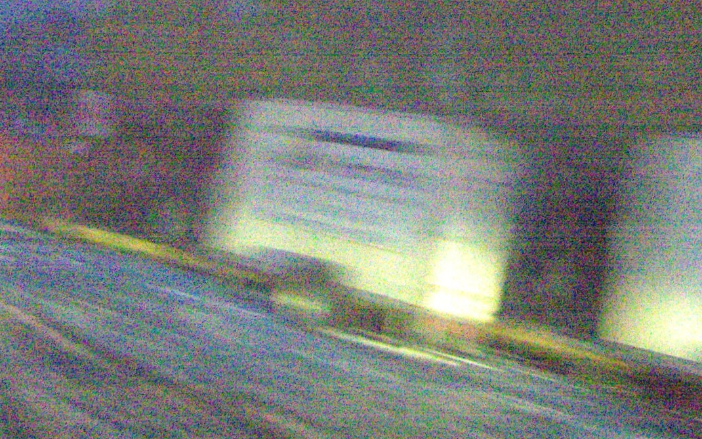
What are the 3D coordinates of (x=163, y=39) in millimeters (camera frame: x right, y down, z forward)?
(-3194, -2986, 11355)

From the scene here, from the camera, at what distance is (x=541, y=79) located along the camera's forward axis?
25.4 feet

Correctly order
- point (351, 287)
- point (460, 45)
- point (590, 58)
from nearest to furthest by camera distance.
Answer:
1. point (351, 287)
2. point (590, 58)
3. point (460, 45)

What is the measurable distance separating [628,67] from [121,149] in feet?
28.3

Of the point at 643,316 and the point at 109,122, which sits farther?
the point at 109,122

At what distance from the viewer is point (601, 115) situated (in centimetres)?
735

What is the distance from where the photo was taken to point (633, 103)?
7.17 m

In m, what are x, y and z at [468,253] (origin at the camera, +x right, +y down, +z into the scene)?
(1.15, 0.32, 6.27)

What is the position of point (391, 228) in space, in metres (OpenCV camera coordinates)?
(0.42, 0.09, 6.54)

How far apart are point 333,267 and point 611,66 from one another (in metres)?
3.95

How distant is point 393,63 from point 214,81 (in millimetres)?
3336

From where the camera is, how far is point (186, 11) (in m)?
11.1

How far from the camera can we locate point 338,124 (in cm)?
701

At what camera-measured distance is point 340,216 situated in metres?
6.89

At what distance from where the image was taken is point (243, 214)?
25.2ft

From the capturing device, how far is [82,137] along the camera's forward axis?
1248 cm

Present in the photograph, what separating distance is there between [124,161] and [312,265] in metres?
6.22

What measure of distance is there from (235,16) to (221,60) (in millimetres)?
719

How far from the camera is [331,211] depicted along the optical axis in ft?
22.9

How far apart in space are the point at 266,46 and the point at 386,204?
15.1ft

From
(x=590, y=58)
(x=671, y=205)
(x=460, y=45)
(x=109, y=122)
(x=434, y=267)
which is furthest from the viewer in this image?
(x=109, y=122)

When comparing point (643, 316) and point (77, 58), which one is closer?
point (643, 316)
